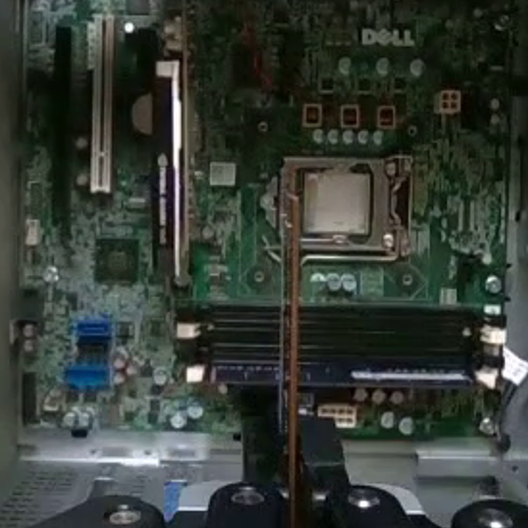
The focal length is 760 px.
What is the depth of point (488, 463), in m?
0.39
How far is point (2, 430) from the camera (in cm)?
36.2
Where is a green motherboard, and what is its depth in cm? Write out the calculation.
Pixel: (369, 89)
Opposite edges: (24, 187), (508, 205)
Size in the image = √((508 − 24)² + (205 − 187)²) = 484 px
True size ≈ 24.4 cm
Depth = focal length × true size ÷ size in the image = 760 × 24.4 ÷ 484 = 38.3 cm
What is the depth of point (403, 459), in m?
0.40
